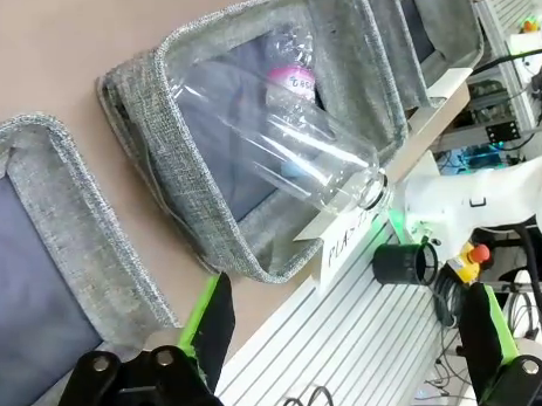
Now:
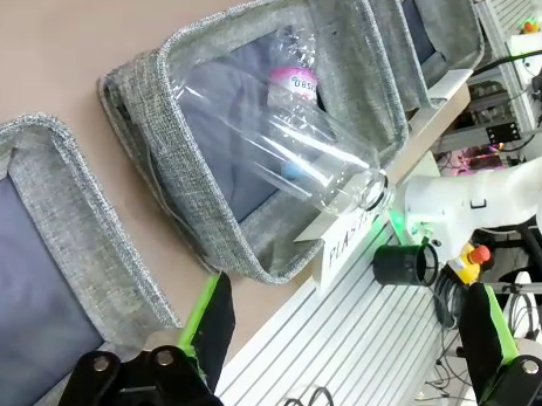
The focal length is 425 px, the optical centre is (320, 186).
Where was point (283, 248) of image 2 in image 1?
[283, 247]
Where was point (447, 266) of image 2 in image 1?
[447, 265]
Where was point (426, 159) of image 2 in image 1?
[426, 158]
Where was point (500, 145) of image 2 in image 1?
[500, 144]
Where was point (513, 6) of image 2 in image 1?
[512, 5]
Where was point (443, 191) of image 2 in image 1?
[442, 190]
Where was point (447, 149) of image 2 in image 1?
[447, 148]
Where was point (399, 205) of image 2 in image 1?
[399, 204]
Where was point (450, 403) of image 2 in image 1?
[449, 401]
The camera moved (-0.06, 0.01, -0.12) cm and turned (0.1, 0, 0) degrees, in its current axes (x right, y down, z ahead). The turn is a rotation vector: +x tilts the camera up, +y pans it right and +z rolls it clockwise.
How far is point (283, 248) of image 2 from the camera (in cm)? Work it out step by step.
In image 1: (283, 247)
Lens distortion: small
Without the rotation = (283, 247) rotated by (-0.1, 0, 0) degrees = (283, 248)
Disparity in x = 283 − 283 = 0 px, too small to triangulate
Depth ≈ 42.0 cm
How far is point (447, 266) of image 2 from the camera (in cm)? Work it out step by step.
In image 1: (447, 265)
Lens distortion: too large to triangulate
Depth ≈ 97.9 cm
